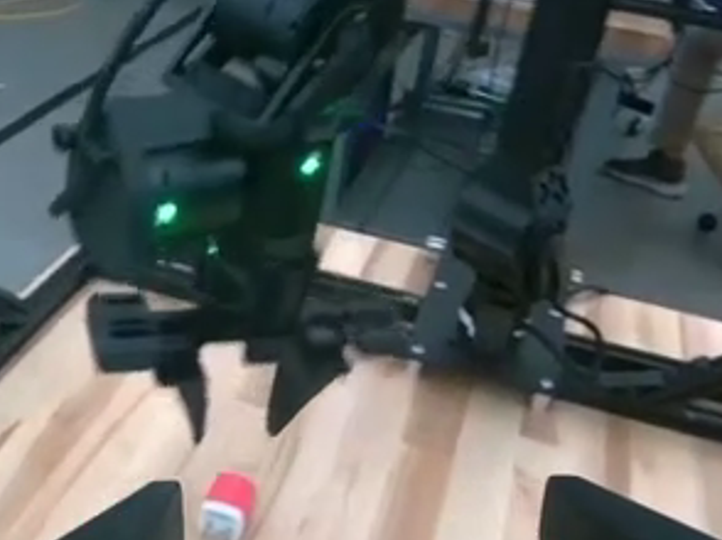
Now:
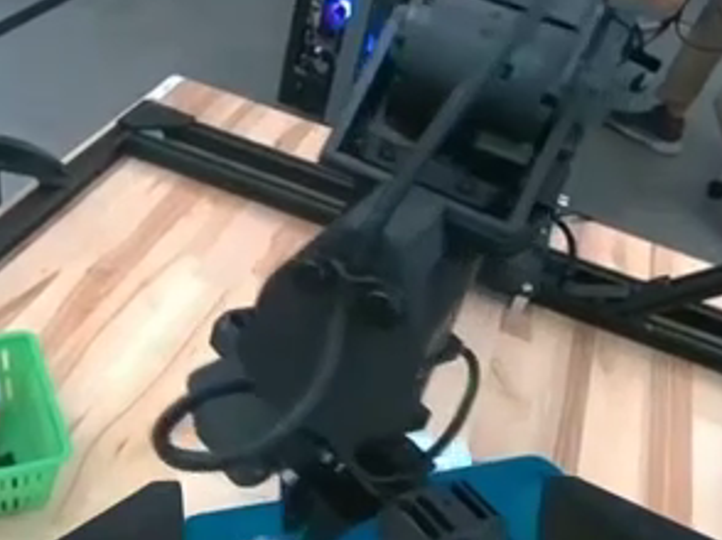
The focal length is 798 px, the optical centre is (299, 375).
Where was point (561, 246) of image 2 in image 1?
[582, 331]
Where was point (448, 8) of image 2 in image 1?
moved
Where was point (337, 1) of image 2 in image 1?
hidden
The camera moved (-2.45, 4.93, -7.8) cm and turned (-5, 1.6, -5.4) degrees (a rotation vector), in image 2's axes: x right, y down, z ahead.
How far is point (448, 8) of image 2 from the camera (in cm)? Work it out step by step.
In image 1: it moved, so can't triangulate
Depth by eye ≈ 28.8 cm
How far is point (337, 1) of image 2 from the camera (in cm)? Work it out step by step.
In image 1: hidden, so can't triangulate
Depth by eye ≈ 251.7 cm
